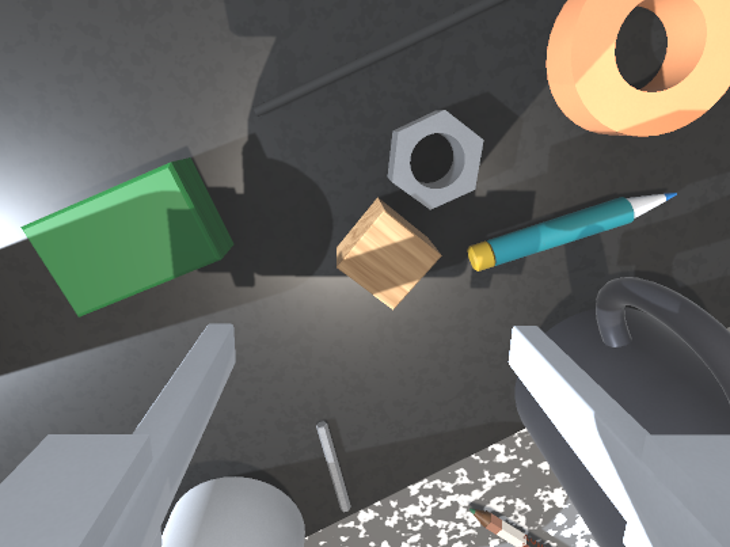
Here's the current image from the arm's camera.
> Given the marker at (x=562, y=230) and the mug at (x=653, y=390), return the one farther from the camera. Format: JSON
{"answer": "marker"}
> Given the cube at (x=386, y=254) and the pencil at (x=529, y=546), return the one farther from the camera. Format: JSON
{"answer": "pencil"}
> what depth is the block at (x=130, y=236) at
(Unit: millimeters) Format: JSON
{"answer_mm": 160}
> From where this photo was taken, how far away is the surface at (x=379, y=84) (millimeters)? Format: JSON
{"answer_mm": 171}
